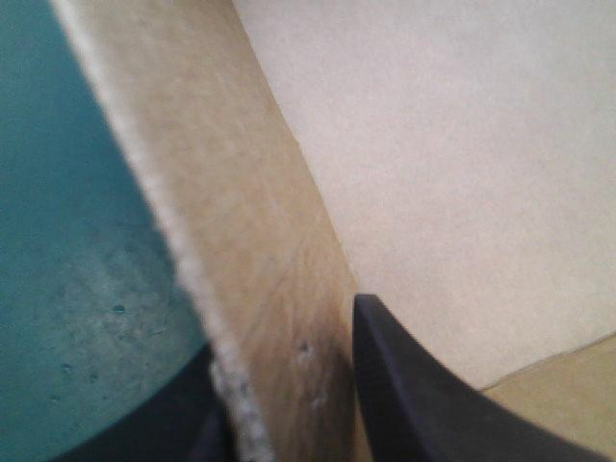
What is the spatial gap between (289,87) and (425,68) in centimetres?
4.6

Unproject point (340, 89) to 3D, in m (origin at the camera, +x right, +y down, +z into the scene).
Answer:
(0.012, -0.040, 0.161)

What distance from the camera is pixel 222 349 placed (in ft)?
0.246

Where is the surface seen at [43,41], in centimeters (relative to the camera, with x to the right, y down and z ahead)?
(-8.6, -5.4, 15.8)

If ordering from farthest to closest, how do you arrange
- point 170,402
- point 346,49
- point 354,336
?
point 346,49 → point 354,336 → point 170,402

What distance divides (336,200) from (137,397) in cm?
10.6

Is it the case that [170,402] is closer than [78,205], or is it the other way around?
[170,402]

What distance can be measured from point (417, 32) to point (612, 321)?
0.127m

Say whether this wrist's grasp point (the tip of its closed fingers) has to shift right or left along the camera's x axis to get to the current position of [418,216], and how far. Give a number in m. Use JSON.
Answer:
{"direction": "right", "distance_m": 0.039}

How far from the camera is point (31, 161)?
165 millimetres

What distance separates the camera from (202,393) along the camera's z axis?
0.076 m

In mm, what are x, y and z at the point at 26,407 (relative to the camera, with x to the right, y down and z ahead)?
(-105, 76, 181)

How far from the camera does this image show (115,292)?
0.173 m

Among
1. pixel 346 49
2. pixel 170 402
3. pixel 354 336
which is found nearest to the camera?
pixel 170 402

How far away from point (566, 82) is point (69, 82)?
16.6 cm

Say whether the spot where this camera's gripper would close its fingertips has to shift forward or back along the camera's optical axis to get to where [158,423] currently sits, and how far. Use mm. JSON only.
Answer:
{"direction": "back", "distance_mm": 52}

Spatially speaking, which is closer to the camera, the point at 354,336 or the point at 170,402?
the point at 170,402

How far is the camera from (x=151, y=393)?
18.1 cm

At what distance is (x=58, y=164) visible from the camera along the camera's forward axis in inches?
6.50

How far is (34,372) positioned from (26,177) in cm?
7.3

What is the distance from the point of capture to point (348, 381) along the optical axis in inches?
4.65

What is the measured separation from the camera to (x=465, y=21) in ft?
0.518

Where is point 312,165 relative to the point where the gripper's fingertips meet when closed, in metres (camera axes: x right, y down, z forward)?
(0.001, -0.046, 0.045)

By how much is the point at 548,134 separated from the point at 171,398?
0.483ft

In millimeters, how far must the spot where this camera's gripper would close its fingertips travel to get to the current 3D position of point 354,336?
12

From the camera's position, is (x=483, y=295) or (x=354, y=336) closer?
(x=354, y=336)

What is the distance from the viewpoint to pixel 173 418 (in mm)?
69
